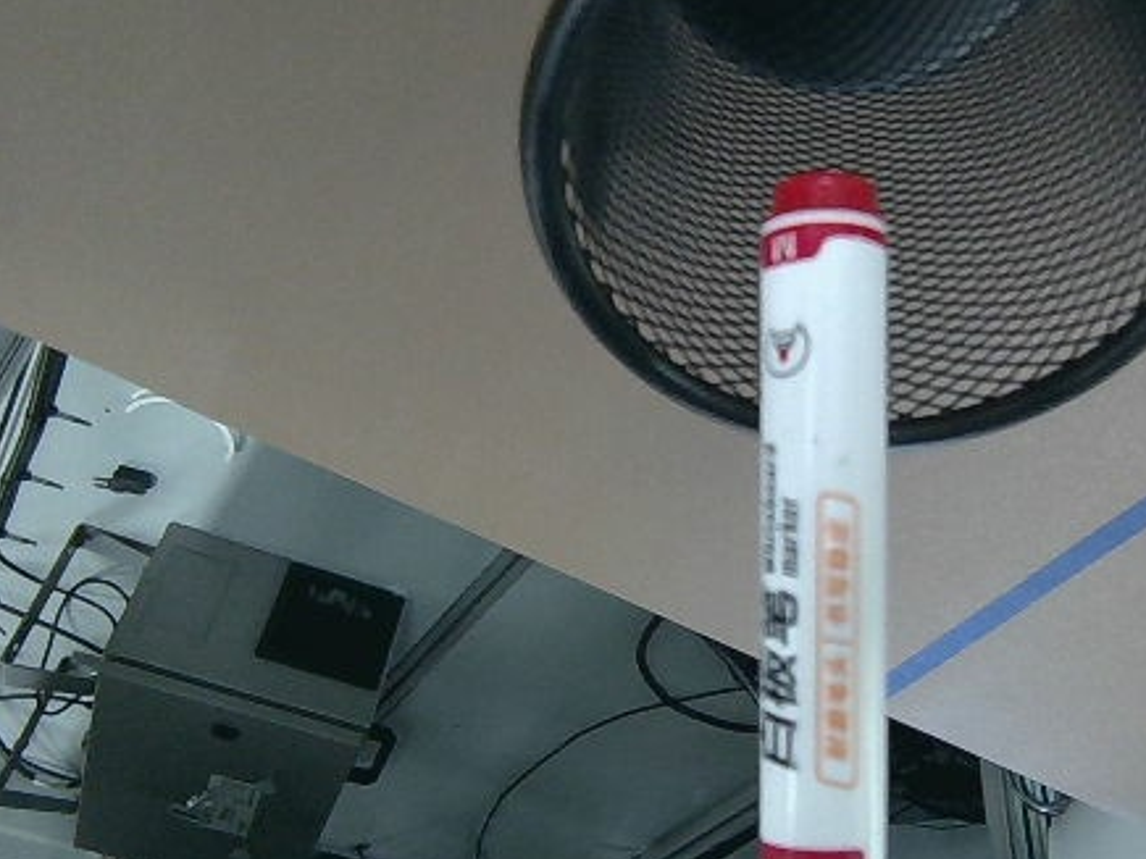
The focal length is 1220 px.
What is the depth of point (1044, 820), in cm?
143.9
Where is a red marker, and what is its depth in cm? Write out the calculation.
Location: (824, 237)
Opposite edges: (760, 669), (881, 669)
Size in pixels = 881 - 760 = 121 px
True size ≈ 1.3 cm
Depth = focal length · true size / size in pixels = 1220 · 1.3 / 121 = 13.1 cm
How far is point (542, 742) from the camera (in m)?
1.93
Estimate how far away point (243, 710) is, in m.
1.42
